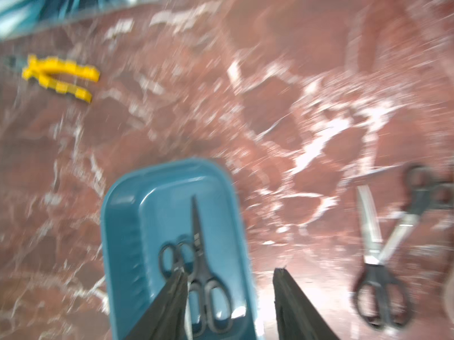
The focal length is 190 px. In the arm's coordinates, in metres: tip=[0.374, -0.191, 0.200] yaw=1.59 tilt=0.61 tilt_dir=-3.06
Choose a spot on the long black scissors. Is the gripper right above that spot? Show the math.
Long black scissors: at (204, 281)
Going straight down, the gripper lands at: (235, 233)
Gap right in the picture ≈ -0.044 m
Gap up in the picture ≈ -0.071 m
Picture right, in the arm's axes = (cos(yaw), sin(yaw)) = (cos(1.59), sin(1.59)) = (-0.019, 1.000)
Picture up, in the arm's axes = (-sin(yaw), cos(yaw)) = (-1.000, -0.019)
Move = gap right × picture right + gap up × picture up = -0.044 × (-0.019, 1.000) + (-0.071) × (-1.000, -0.019) = (0.072, -0.043) m
Target = tip + move = (0.374, -0.191) + (0.072, -0.043) = (0.446, -0.234) m
Length of the move = √(0.072² + (-0.043)²) = 0.084 m
Lined up (within 0.02 m)? 0.084 ≥ 0.02, so no
